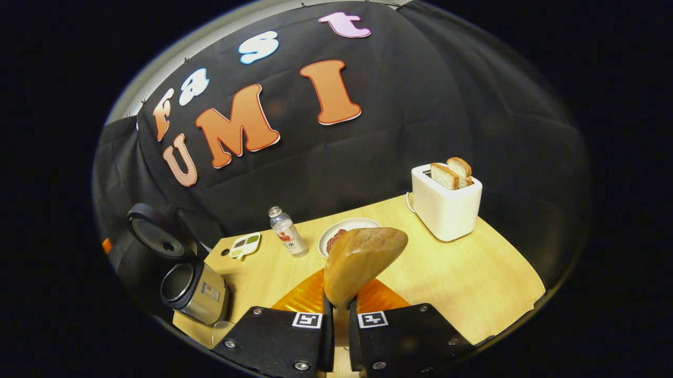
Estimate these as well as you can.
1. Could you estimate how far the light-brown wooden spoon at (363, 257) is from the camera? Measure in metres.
0.071 metres.
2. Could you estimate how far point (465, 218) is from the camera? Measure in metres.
0.297 metres.
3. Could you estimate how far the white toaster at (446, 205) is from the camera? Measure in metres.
0.298 metres.
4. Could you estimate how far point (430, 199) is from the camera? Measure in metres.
0.365 metres.
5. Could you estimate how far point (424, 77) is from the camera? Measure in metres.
0.449 metres.
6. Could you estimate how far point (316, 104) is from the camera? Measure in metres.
0.518 metres.
